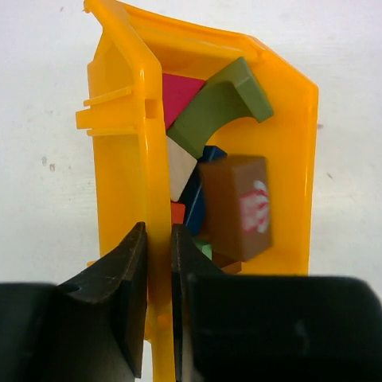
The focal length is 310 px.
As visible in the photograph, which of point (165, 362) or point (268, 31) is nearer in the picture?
point (165, 362)

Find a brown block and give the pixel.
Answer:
(234,207)

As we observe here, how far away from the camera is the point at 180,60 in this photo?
20.4 centimetres

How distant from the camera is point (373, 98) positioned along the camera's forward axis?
11.77 inches

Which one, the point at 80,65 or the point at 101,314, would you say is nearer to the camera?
the point at 101,314

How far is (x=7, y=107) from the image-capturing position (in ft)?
1.031

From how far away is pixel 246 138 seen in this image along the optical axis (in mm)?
250

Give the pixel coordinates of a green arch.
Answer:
[222, 103]

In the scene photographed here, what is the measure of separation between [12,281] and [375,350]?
340mm

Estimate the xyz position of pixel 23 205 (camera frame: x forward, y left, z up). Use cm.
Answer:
(30.4, 17.0, -1.5)

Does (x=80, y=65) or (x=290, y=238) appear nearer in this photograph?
(x=290, y=238)

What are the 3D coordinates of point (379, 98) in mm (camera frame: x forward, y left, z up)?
(299, -177, 87)

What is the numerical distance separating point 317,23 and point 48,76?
0.276m

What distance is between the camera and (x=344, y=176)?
294 mm

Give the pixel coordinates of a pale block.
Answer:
(181, 167)

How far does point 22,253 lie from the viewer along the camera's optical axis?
300 millimetres

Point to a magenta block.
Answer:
[178, 91]

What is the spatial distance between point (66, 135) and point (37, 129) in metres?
0.032

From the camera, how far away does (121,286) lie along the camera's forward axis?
73mm

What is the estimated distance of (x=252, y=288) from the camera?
0.034 meters

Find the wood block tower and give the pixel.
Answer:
(218,179)

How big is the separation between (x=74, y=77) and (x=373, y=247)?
0.334m

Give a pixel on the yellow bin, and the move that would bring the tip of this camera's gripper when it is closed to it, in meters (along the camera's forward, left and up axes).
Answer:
[124, 119], offset (-0.010, 0.014, 0.057)
